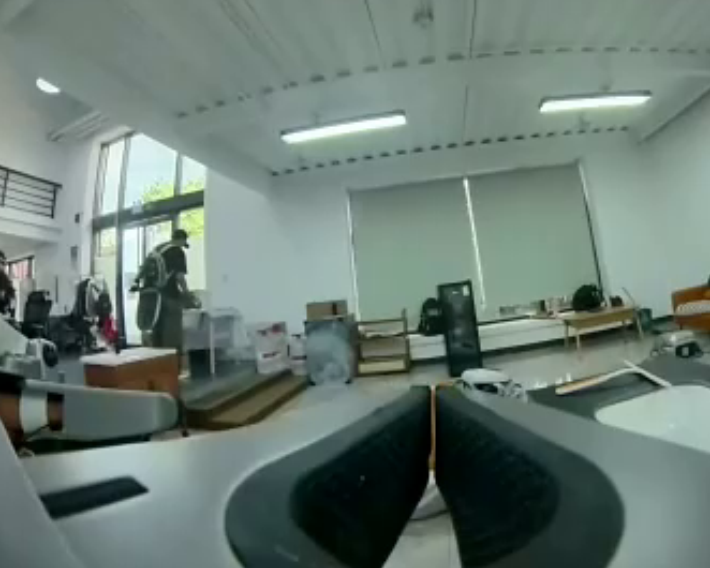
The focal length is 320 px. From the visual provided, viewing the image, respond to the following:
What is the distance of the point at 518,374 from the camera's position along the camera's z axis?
3.17 m

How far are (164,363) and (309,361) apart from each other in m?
1.88

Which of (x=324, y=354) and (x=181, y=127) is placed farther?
(x=324, y=354)

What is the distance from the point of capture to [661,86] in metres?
2.14

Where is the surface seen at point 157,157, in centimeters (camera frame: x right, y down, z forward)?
(-414.5, -239.7, 611.7)

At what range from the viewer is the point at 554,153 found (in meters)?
3.80

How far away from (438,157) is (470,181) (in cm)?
59.7

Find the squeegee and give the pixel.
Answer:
(610, 376)

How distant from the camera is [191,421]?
2.91 metres

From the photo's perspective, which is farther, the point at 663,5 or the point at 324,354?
the point at 324,354

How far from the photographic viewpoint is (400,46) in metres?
2.09

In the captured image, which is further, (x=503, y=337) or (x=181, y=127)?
(x=503, y=337)

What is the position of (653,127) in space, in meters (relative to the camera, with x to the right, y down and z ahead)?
(3.945, -2.029, 2.841)

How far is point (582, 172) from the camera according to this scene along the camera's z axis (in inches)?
148.41

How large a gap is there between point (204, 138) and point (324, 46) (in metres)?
1.99

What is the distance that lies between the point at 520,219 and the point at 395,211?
1845 mm

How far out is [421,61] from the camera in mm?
2280

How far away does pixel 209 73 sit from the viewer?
7.762ft
